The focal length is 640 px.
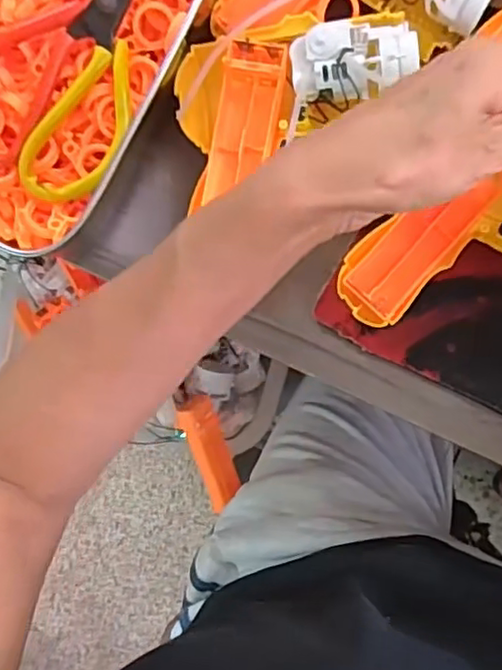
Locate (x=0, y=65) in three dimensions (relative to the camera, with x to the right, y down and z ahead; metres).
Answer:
(-0.137, -0.147, 0.386)

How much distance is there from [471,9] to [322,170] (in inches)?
7.16

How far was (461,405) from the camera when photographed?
1.142ft

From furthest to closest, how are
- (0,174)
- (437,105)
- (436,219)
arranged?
(0,174), (436,219), (437,105)

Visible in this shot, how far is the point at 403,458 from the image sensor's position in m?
0.52

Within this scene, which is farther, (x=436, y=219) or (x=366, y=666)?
(x=436, y=219)

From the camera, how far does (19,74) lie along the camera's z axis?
39.2cm

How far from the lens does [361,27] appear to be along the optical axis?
1.187ft

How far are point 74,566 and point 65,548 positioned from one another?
3.5 cm

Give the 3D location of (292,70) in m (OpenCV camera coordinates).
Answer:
(0.025, -0.145, 0.370)

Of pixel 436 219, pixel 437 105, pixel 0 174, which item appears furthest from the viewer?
pixel 0 174

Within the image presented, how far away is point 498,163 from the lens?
253 millimetres

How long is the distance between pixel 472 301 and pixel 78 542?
0.94 metres

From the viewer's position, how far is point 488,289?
1.173 feet

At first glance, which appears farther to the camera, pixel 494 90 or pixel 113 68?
pixel 113 68

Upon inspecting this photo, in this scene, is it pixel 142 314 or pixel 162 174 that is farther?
pixel 162 174

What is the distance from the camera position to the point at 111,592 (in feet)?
3.55

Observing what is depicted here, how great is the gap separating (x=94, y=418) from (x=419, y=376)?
17.7 centimetres

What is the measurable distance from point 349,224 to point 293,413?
0.31 metres

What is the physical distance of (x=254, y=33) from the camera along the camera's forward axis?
1.236 feet

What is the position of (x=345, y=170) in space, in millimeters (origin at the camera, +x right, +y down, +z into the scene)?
(35, -59, 239)

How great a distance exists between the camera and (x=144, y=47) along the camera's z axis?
0.39m

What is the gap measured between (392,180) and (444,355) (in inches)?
5.67
